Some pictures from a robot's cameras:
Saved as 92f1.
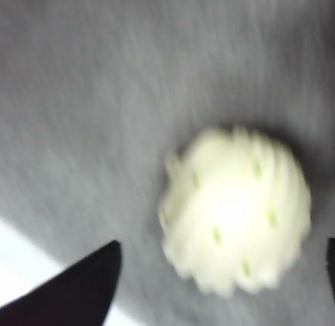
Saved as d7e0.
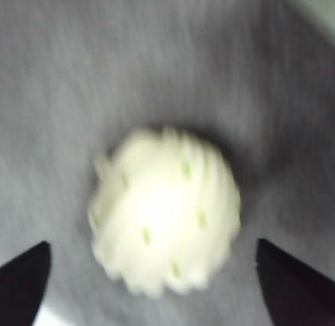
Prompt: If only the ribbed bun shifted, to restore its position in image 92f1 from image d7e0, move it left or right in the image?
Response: right

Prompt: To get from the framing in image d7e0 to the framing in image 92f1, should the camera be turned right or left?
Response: left

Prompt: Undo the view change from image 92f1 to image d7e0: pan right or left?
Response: left

